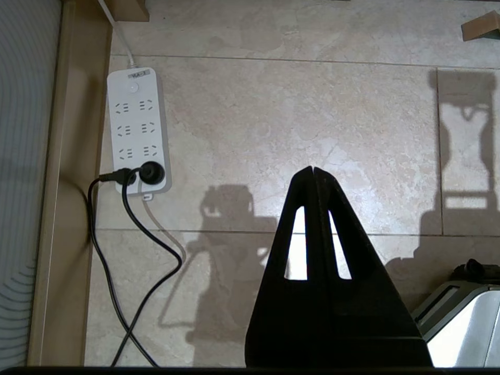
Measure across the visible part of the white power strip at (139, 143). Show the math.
Real span ≈ 22.6 cm
Endpoints: (133, 68), (144, 193)
Span in pixels = √((144 − 133)² + (193 − 68)²) = 125 px
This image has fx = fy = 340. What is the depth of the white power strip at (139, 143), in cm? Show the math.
Depth = focal length × real span / span in pixels = 340 × 22.6 / 125 = 61.5 cm
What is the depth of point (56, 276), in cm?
51.1
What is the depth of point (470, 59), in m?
0.666
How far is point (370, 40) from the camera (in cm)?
66.3
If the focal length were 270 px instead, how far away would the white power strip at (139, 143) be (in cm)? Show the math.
Depth = focal length × real span / span in pixels = 270 × 22.6 / 125 = 48.8 cm
